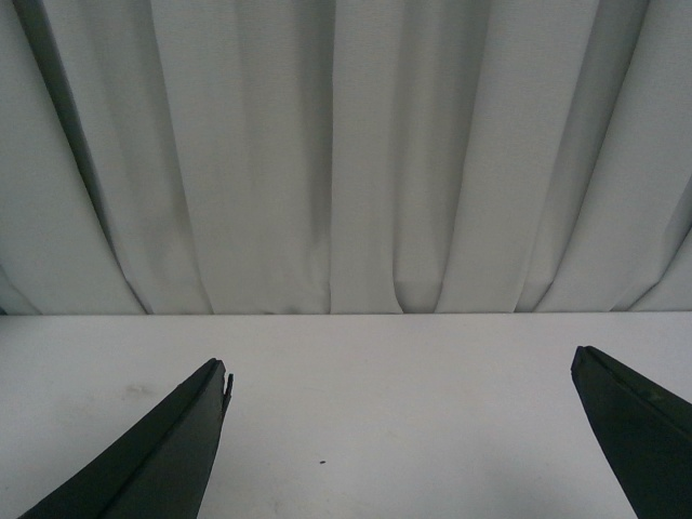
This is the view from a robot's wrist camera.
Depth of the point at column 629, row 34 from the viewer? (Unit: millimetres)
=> That's 358 millimetres.
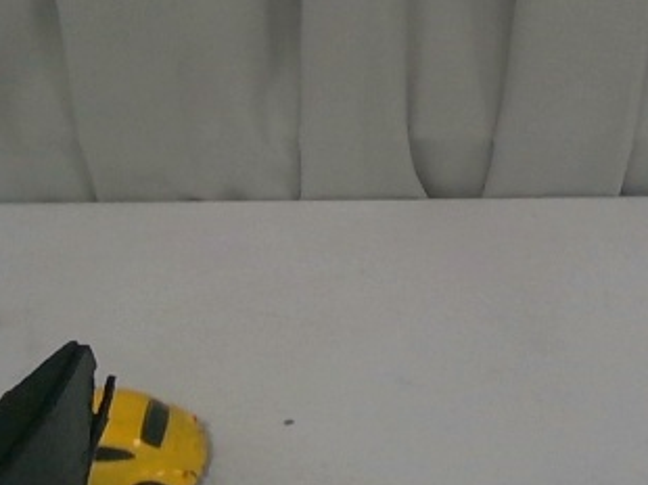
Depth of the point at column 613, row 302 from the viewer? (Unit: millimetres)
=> That's 522 millimetres.
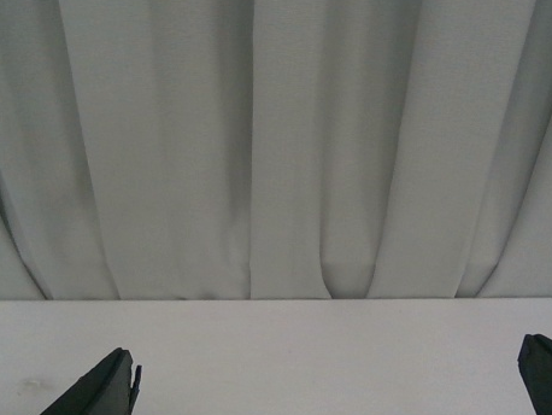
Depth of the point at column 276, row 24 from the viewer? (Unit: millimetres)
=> That's 354 millimetres.
